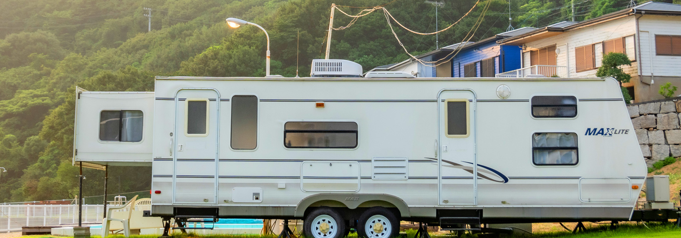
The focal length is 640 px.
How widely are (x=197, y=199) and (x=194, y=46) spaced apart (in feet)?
238

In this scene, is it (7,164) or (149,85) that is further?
(7,164)

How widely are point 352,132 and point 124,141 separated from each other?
3823 mm

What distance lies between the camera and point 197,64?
60997 millimetres

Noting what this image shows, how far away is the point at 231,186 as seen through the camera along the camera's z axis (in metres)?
10.2

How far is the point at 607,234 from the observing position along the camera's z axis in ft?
33.1

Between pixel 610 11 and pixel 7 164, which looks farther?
pixel 7 164

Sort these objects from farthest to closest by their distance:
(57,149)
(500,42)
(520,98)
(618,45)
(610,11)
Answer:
(57,149), (610,11), (500,42), (618,45), (520,98)

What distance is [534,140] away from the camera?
1013 centimetres

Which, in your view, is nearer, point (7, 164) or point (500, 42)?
point (500, 42)

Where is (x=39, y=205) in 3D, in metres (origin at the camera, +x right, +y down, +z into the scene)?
(-10.75, 3.10, 23.24)

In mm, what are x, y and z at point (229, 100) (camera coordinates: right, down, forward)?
(-1792, -303, 10377)

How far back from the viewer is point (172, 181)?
405 inches

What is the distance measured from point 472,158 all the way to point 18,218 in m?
18.5

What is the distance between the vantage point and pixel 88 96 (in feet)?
35.5

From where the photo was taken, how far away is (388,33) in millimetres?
59561

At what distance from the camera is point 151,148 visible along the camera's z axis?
10.7 meters

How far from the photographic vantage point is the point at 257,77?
33.7ft

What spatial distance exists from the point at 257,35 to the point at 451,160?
5455 centimetres

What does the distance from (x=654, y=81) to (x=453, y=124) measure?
1983 centimetres

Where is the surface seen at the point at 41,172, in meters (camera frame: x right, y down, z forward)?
(-32.11, 5.75, 69.91)

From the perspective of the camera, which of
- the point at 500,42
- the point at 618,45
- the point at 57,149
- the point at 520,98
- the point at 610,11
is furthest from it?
the point at 57,149

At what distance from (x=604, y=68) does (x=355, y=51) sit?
1330 inches
